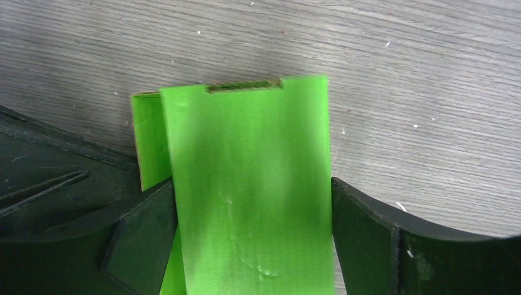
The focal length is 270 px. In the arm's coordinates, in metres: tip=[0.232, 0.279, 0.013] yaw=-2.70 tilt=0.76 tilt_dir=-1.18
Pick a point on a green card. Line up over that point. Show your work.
Green card: pixel (248, 134)
Where the gripper would land: (251, 183)
Offset right in the picture ≈ -0.002 m
Offset up in the picture ≈ 0.028 m
Picture right, in the arm's axes = (cos(yaw), sin(yaw)) = (cos(-2.70), sin(-2.70)) = (-0.904, -0.427)
Picture up, in the arm's axes = (-sin(yaw), cos(yaw)) = (0.427, -0.904)
Move = offset right * picture right + offset up * picture up = -0.002 * (-0.904, -0.427) + 0.028 * (0.427, -0.904) = (0.014, -0.024) m
Goal = tip + move = (0.232, 0.279) + (0.014, -0.024) = (0.246, 0.255) m
Length of the move = sqrt(0.014^2 + (-0.024)^2) = 0.028 m
Lined up already (within 0.02 m)? 0.028 >= 0.02, so no
